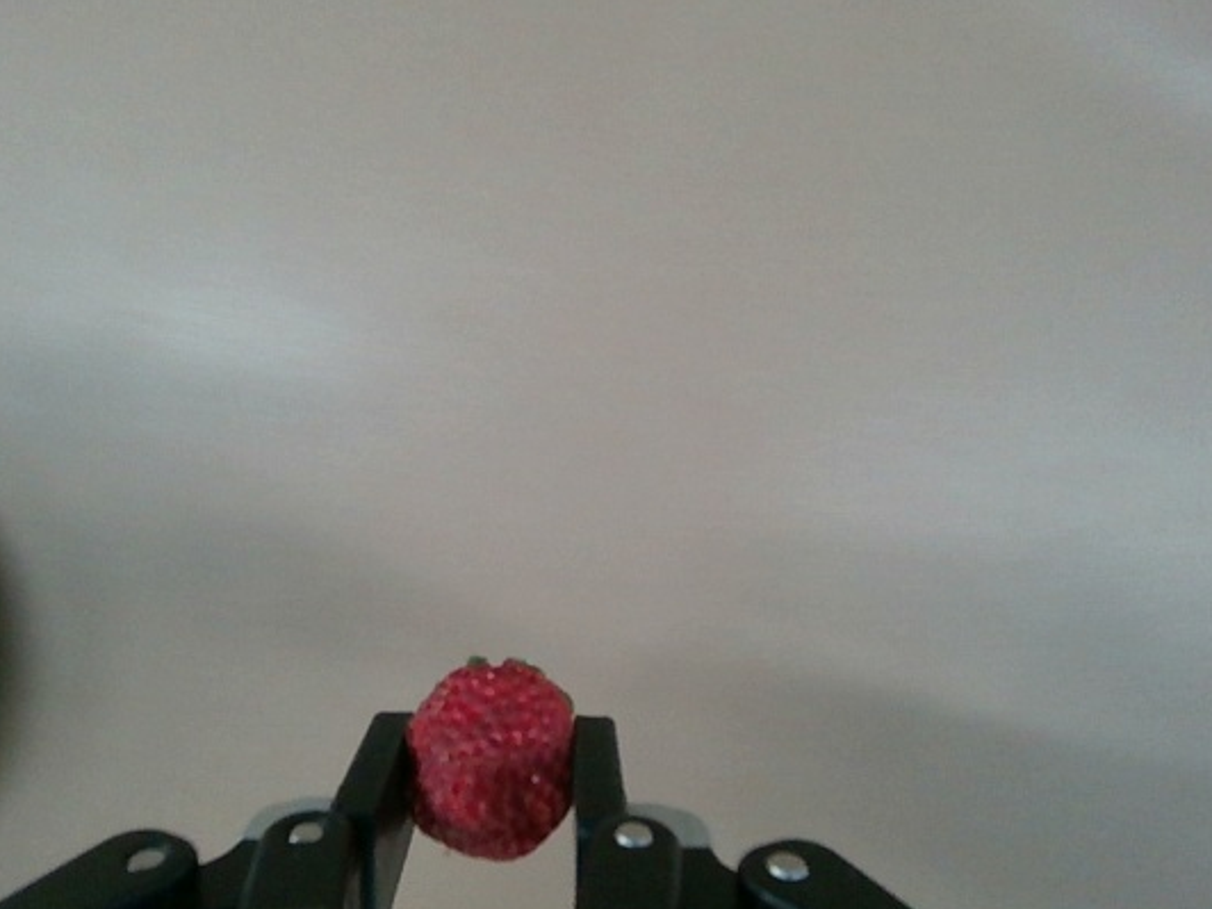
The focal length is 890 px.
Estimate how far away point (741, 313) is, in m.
0.306
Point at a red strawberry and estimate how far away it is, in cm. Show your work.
Position in the image: (490, 734)
Opposite edges: (490, 666), (490, 857)
Size in the image = 857 - 666 = 191 px
Actual size ≈ 3.0 cm
Depth = focal length × actual size / size in the image = 890 × 3.0 / 191 = 14.0 cm
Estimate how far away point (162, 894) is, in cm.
10.5
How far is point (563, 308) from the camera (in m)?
0.312
